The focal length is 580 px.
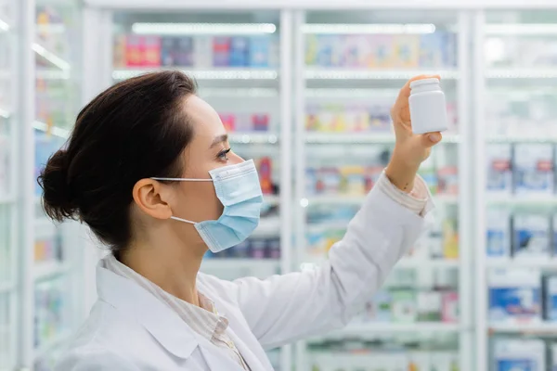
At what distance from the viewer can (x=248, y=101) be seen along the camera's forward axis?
155 inches

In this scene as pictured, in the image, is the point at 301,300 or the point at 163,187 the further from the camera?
the point at 301,300

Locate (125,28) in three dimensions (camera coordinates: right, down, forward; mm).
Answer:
(-1024, -1055, 3893)

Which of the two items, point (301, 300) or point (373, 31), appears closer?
point (301, 300)

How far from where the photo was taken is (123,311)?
40.6 inches

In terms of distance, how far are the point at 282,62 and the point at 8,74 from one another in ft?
5.06

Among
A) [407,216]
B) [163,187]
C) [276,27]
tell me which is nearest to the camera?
[163,187]

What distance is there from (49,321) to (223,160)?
2.54 meters

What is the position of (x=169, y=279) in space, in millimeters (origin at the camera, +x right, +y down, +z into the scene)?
(-216, 187, 1151)

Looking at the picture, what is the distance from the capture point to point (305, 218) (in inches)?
151

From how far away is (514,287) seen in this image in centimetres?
368

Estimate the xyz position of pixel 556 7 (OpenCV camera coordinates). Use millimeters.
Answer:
(1666, -1065, 3480)

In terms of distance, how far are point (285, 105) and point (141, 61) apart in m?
0.99

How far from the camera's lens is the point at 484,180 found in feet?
11.7

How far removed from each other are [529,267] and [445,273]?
1.72 ft

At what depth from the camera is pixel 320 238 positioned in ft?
12.4

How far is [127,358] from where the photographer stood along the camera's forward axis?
3.06 ft

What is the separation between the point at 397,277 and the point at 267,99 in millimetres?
1491

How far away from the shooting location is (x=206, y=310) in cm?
122

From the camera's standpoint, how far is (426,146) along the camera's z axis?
127 centimetres

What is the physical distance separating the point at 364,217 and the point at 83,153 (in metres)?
0.64

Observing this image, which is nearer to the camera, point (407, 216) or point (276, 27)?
point (407, 216)

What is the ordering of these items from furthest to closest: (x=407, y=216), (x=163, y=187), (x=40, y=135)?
(x=40, y=135) > (x=407, y=216) > (x=163, y=187)
